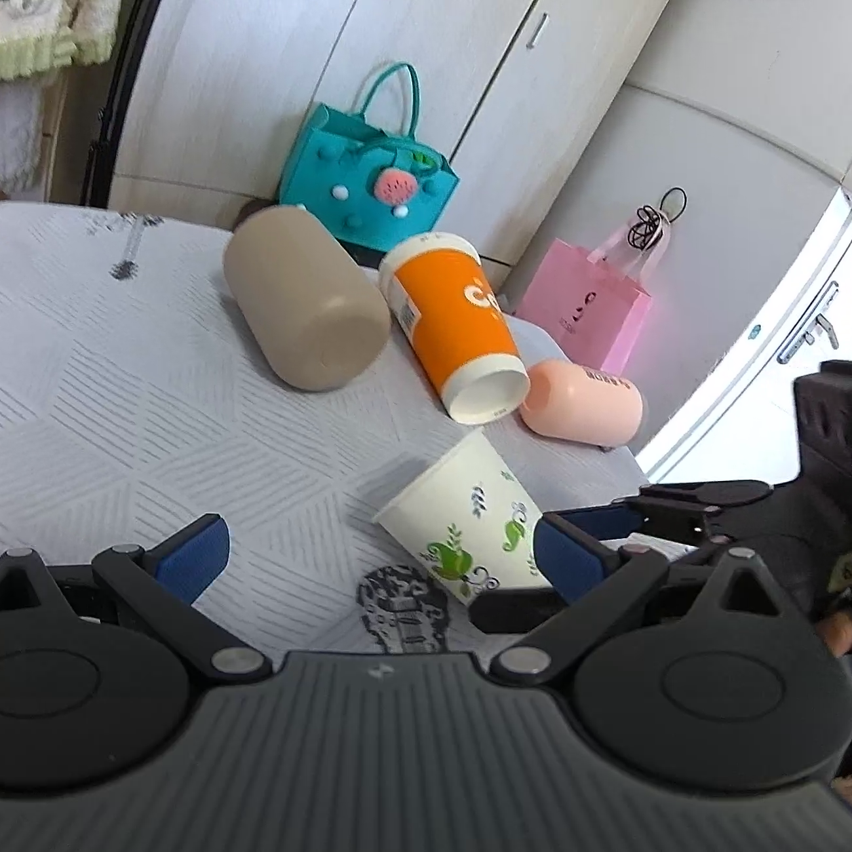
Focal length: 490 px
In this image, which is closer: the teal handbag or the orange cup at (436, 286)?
the orange cup

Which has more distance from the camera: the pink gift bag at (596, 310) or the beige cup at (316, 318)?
the pink gift bag

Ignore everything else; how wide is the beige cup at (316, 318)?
approx. 7.0 cm

